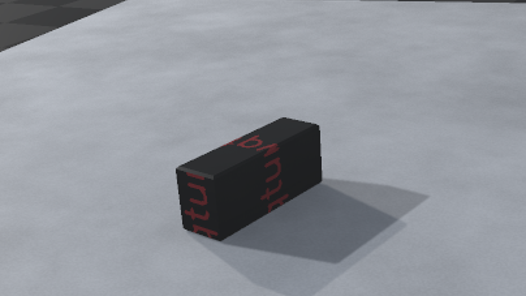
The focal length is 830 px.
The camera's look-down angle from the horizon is 21°.
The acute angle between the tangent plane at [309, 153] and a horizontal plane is 90°.
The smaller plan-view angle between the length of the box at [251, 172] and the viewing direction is 42°.
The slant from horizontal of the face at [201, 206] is 90°.
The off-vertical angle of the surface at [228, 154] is 90°.
